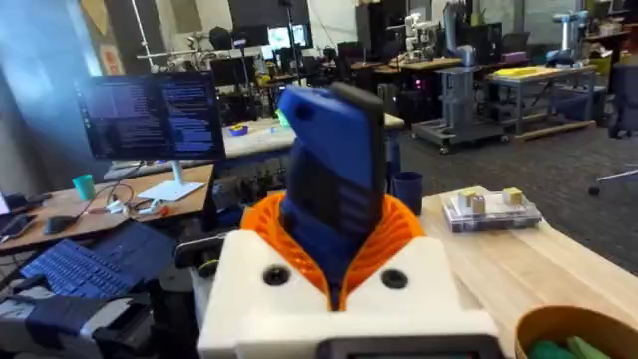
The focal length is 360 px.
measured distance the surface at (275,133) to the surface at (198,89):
1.05m
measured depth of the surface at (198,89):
1.44m
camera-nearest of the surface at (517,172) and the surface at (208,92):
the surface at (208,92)
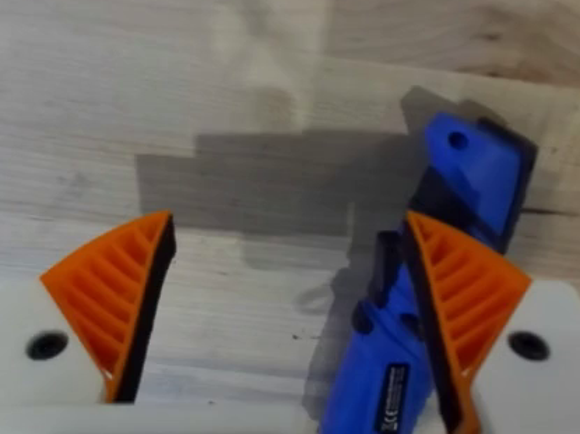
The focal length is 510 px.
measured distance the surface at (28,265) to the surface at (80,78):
0.10m
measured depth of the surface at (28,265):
0.26m
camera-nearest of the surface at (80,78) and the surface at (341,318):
the surface at (80,78)
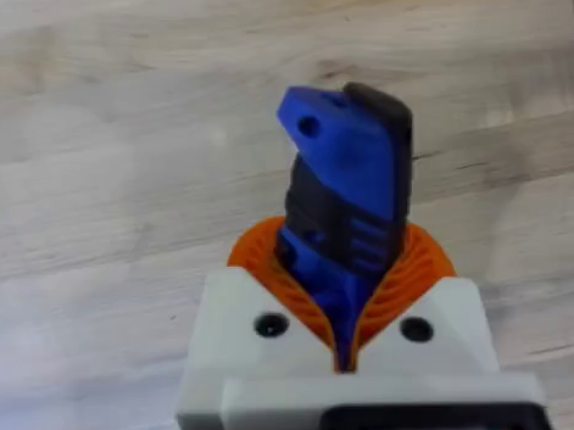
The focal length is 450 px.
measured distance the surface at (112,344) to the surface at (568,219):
0.38m
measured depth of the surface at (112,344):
0.39m
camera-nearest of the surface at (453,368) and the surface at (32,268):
the surface at (453,368)
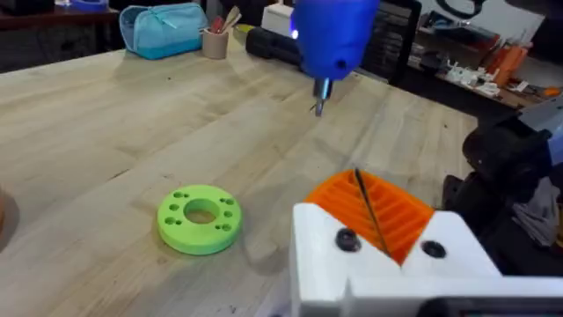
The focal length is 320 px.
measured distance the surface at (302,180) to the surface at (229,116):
0.19m
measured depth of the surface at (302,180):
0.46m
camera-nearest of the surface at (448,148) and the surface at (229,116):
the surface at (229,116)
